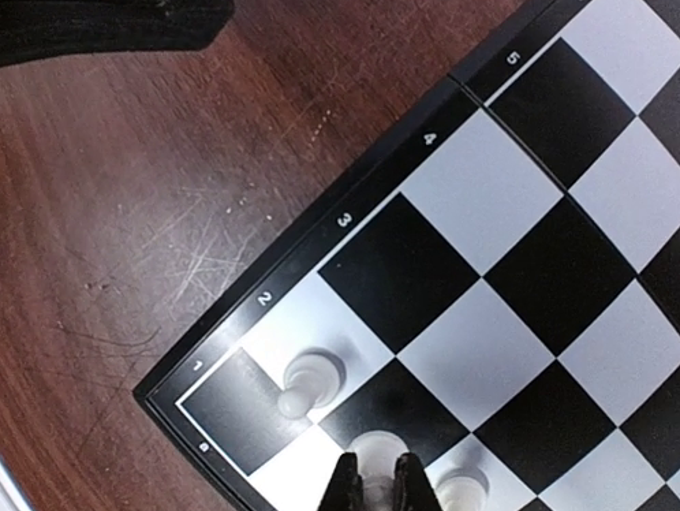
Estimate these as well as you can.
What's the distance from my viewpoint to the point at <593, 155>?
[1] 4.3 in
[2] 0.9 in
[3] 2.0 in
[1]
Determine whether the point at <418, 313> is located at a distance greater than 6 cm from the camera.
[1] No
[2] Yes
[2]
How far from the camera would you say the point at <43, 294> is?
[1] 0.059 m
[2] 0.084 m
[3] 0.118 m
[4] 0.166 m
[4]
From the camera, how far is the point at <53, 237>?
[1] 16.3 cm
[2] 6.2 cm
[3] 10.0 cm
[1]
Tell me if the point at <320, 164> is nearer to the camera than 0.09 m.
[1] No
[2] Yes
[1]
